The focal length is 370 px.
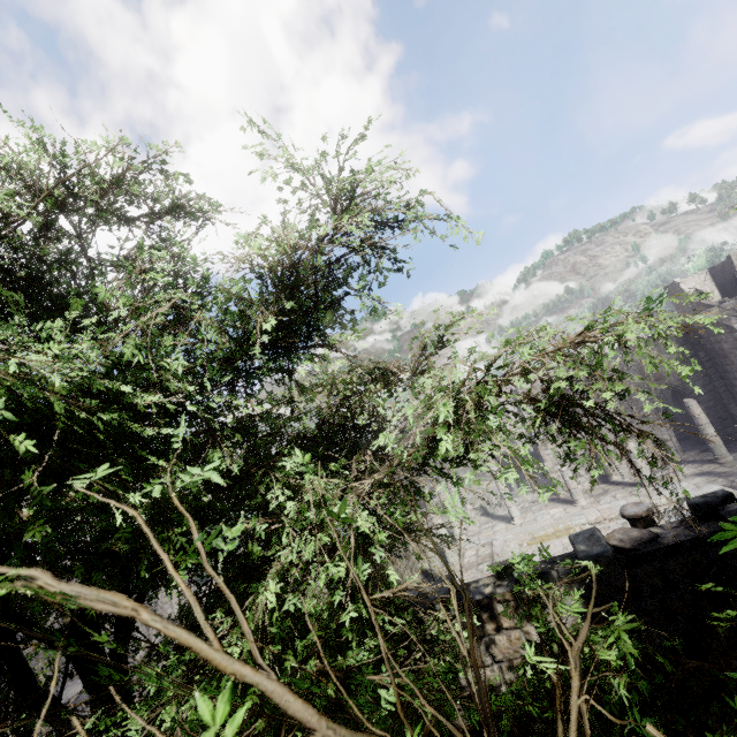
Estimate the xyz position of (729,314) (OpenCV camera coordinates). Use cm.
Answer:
(1788, -265, 1825)

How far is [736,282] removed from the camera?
3891 centimetres

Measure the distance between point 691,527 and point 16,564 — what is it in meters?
7.71

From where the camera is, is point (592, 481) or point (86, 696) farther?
point (86, 696)

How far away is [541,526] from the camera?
18.4 m

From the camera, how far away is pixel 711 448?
18484 millimetres

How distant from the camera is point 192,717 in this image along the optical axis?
2484 millimetres

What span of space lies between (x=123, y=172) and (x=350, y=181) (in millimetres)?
2563

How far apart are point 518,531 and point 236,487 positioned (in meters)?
18.7

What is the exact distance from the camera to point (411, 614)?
5.36 m

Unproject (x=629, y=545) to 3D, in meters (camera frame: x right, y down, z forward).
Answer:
(3.82, 2.59, 5.40)

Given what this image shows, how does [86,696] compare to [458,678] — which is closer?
[458,678]

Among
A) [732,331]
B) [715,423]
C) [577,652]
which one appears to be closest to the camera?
[577,652]

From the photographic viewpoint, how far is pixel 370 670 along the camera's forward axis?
2.04 m

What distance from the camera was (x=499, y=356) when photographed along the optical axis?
3.40 meters

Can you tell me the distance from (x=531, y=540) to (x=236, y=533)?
20.5 metres

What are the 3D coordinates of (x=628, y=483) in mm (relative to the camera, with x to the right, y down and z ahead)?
(14710, 6491, 20875)

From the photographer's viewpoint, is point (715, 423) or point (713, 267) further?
point (713, 267)

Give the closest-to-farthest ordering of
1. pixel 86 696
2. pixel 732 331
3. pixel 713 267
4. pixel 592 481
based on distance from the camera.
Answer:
pixel 592 481, pixel 732 331, pixel 86 696, pixel 713 267

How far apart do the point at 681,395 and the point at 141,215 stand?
2782 centimetres

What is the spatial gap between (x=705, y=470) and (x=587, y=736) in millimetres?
23764

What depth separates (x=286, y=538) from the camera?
391cm

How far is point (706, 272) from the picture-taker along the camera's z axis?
4100 centimetres
